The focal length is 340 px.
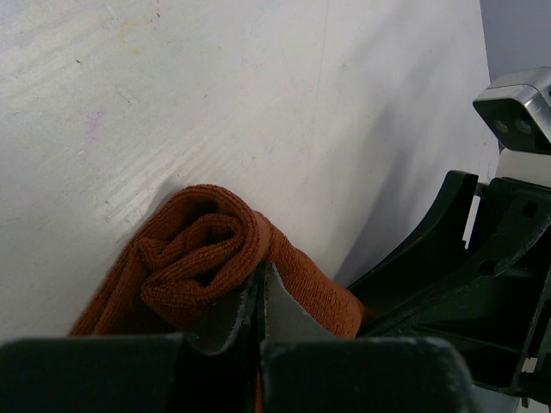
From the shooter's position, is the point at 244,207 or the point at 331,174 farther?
the point at 331,174

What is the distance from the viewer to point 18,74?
9.8 cm

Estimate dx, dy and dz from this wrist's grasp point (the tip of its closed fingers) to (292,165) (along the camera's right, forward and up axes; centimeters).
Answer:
(1.4, 3.3, 4.8)

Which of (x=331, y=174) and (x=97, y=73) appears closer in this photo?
(x=97, y=73)

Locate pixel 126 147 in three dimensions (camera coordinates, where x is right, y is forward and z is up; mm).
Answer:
(-56, 121, 22)

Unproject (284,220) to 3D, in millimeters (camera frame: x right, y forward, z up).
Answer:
(2, 182, -6)

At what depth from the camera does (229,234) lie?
12.9 cm

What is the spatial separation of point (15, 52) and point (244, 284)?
0.098 meters

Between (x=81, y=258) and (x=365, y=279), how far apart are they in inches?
6.35

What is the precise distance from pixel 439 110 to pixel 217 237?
264mm

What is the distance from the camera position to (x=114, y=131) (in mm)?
118

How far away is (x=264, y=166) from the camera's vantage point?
167mm

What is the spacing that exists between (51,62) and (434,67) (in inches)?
11.27

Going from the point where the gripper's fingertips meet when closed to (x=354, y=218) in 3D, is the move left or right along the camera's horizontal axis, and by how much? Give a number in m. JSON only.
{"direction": "right", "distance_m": 0.058}

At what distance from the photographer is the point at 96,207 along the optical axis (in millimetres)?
117

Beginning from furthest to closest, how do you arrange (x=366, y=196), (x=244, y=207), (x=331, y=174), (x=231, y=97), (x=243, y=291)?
(x=366, y=196)
(x=331, y=174)
(x=231, y=97)
(x=244, y=207)
(x=243, y=291)

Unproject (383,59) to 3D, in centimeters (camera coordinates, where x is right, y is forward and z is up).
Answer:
(7.1, 23.1, 10.4)

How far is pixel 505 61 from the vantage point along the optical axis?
42.3 centimetres

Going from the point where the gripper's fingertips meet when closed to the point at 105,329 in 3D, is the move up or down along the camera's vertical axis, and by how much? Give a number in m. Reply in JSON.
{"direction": "down", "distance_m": 0.018}

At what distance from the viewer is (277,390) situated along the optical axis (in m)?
0.031

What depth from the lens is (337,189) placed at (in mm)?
211

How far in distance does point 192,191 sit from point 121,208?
1.03 inches

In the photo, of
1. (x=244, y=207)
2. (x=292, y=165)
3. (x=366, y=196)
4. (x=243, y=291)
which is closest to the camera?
(x=243, y=291)

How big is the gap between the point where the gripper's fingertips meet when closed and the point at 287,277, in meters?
0.013

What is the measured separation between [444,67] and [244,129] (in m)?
0.239

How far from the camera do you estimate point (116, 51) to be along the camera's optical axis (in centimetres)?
11.5

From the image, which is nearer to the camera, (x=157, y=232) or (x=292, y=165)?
(x=157, y=232)
